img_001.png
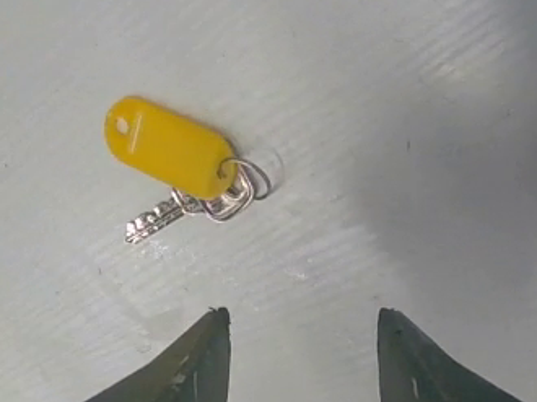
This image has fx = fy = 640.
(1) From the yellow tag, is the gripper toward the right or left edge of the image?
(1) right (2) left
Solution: 1
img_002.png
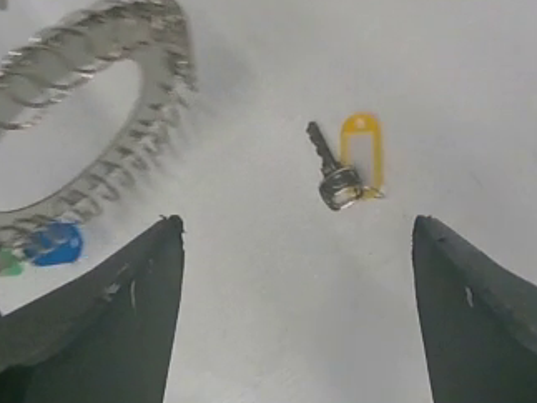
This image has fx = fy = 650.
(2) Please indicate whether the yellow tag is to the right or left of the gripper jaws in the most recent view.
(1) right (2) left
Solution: 1
